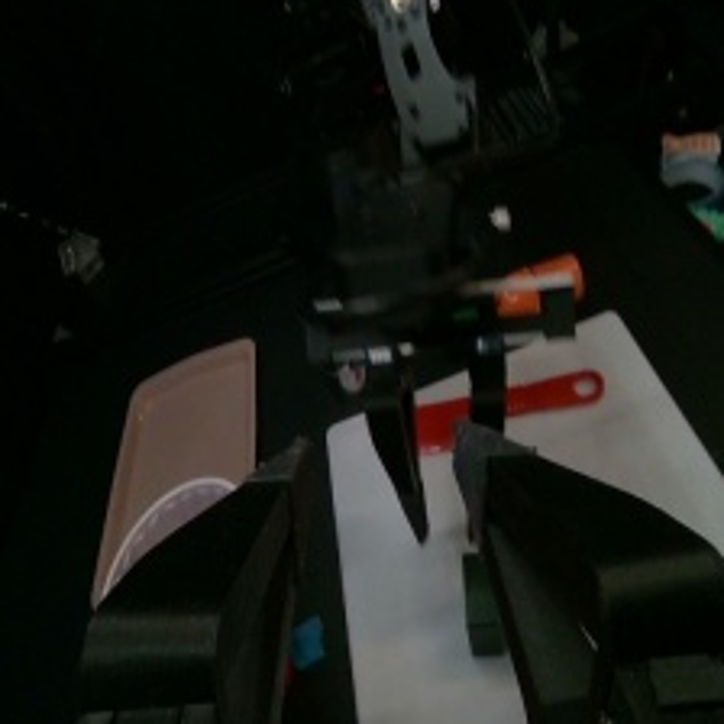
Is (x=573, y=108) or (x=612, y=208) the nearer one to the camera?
(x=612, y=208)

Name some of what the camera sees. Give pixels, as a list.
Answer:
- red knife (515, 399)

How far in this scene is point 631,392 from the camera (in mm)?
372

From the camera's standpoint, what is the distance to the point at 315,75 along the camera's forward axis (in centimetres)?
52.8

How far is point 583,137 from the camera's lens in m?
0.567

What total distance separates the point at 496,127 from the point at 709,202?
323mm

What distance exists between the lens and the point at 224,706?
0.073 metres

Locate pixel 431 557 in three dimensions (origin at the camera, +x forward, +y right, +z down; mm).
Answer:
(349, 49, 104)

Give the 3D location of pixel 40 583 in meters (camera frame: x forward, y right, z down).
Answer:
(0.448, -0.290, 0.150)

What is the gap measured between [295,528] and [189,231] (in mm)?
679

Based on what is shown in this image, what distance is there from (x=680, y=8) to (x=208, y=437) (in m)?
0.716

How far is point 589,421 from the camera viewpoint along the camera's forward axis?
36.9 cm

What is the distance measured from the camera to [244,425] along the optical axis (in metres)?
0.480

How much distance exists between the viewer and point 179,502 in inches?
12.41

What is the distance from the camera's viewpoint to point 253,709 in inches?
3.92

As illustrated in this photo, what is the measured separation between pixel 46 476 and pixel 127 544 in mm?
297

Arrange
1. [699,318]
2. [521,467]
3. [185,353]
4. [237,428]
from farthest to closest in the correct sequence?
[185,353] > [237,428] > [699,318] > [521,467]

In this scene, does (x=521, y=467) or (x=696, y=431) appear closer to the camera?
(x=521, y=467)
